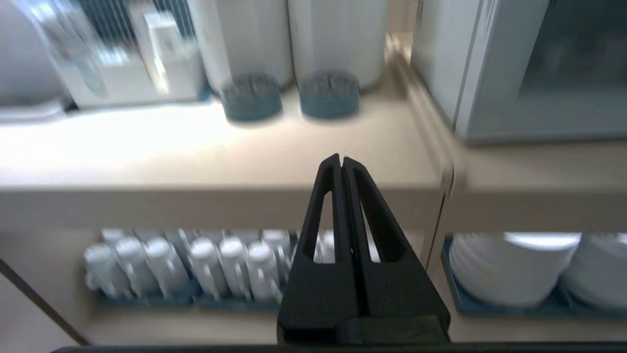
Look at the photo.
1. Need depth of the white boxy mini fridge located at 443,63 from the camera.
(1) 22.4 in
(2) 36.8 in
1
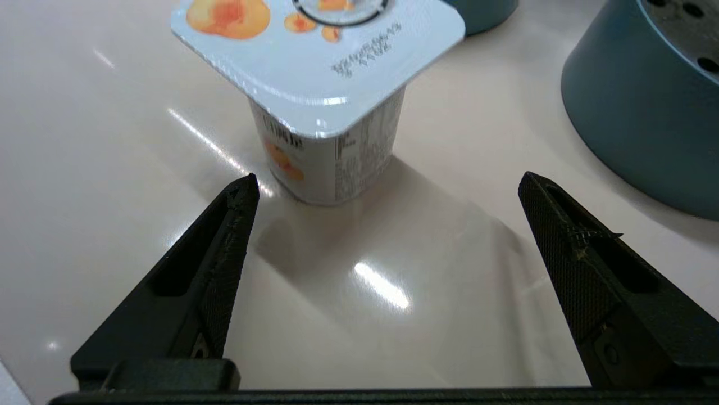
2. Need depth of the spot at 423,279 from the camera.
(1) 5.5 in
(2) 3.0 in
1
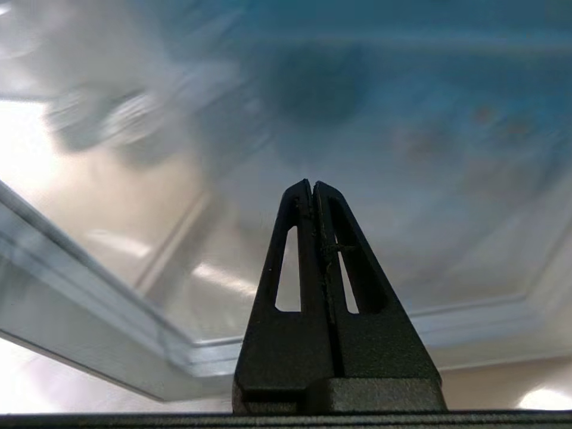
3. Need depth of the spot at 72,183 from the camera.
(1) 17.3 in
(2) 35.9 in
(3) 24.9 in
3
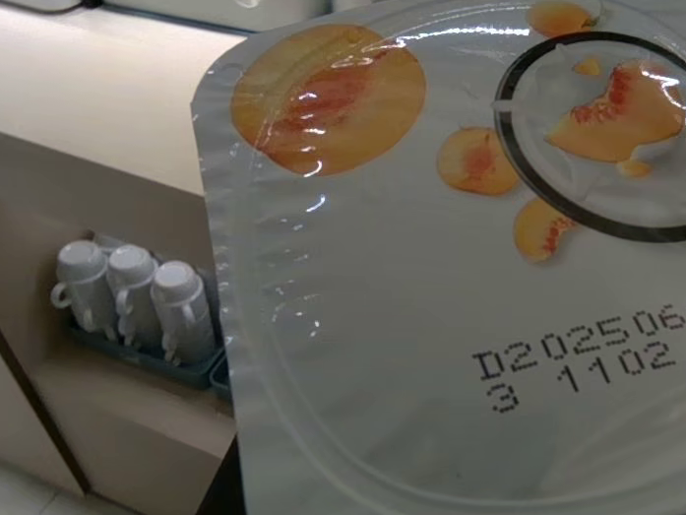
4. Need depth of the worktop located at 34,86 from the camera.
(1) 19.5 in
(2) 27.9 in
2
